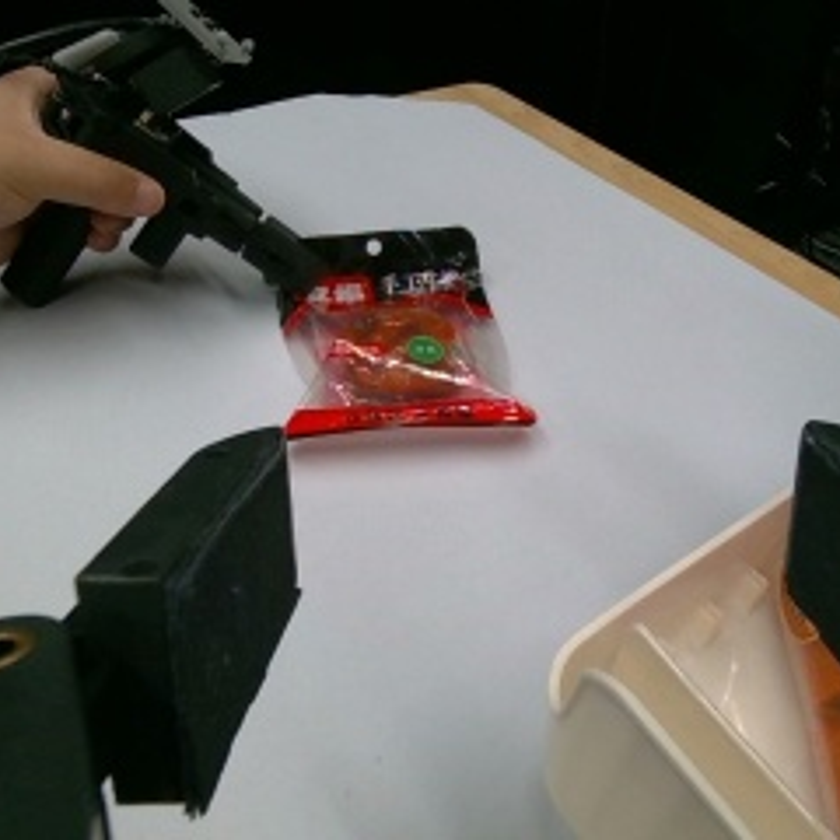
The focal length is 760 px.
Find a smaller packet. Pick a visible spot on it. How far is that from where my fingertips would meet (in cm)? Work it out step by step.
Where the fingertips would meet: at (538, 464), depth ≈ 11.2 cm
Smaller packet: at (393, 341), depth ≈ 36.0 cm
Forward = object depth - fingertip depth = 36.0 - 11.2 = 24.8 cm
Right of the fingertips ≈ -4.9 cm
Down from the fingertips ≈ -4.4 cm
Distance = √(forward² + right² + down²) = √(24.8² + (-4.9)² + (-4.4)²) = 25.7 cm
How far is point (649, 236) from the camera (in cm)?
49.2
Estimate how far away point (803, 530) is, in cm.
9.6
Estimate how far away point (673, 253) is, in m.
0.477
